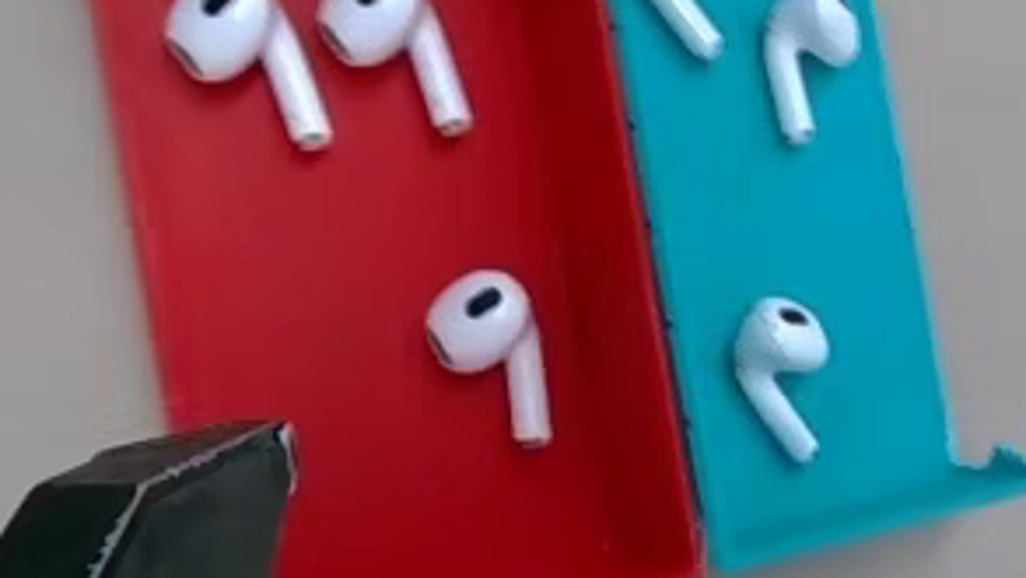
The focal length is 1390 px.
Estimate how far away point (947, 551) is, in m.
0.273
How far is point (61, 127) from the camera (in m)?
0.213
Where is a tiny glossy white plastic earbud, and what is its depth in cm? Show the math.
Pixel: (484, 317)
Edge pixels: (459, 374), (542, 346)
Apparent size = √((542 − 459)² + (374 − 346)²) = 88 px
Real size ≈ 1.5 cm
Depth = focal length × real size ÷ apparent size = 1390 × 1.5 ÷ 88 = 23.7 cm
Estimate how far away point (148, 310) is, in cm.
21.6
